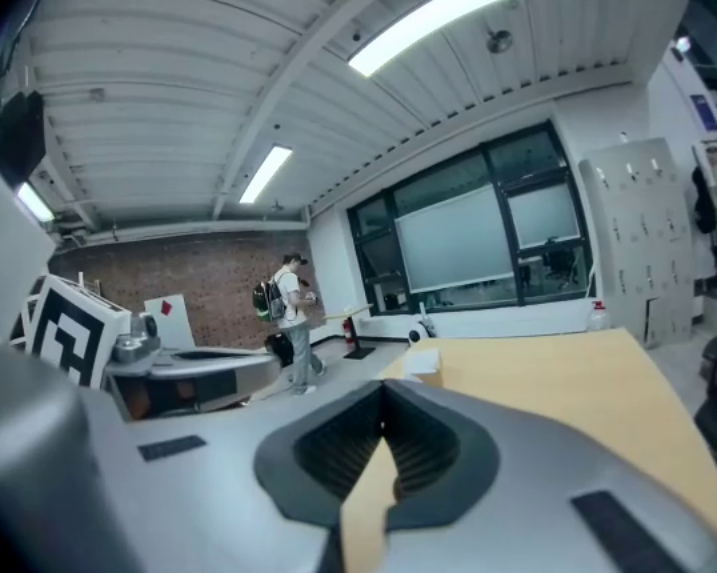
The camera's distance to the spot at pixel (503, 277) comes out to 2.16 metres.
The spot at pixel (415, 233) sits 2.93 metres from the camera.
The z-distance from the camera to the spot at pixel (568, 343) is 0.51 metres.
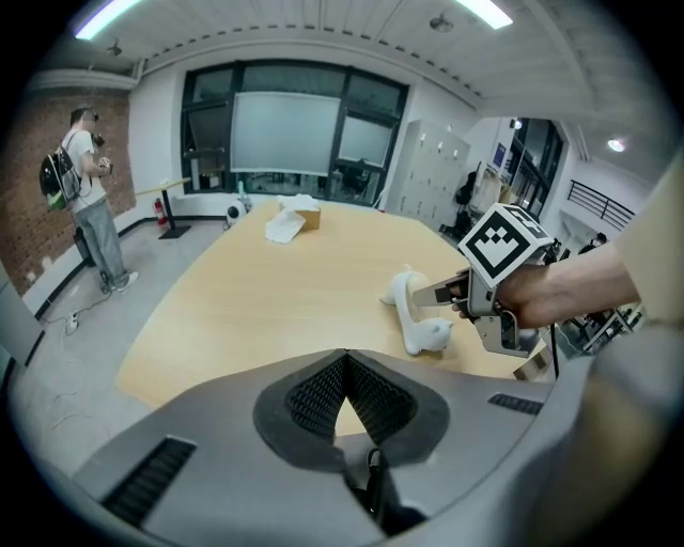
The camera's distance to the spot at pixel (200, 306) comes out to 0.23 metres.
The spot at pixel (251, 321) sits 0.24 metres from the camera.
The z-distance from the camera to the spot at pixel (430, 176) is 1.84 metres.
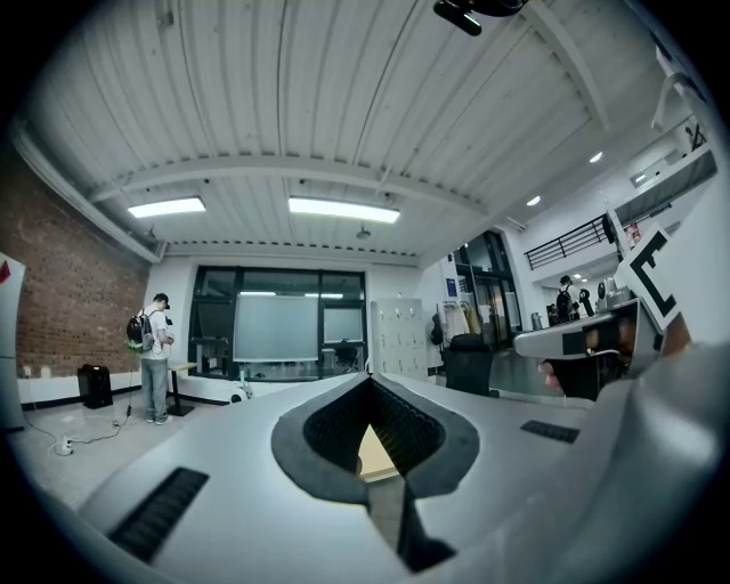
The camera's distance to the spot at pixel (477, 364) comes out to 1.42 metres.
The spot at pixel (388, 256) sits 3.51 metres from the camera.
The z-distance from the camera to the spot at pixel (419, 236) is 2.92 metres.
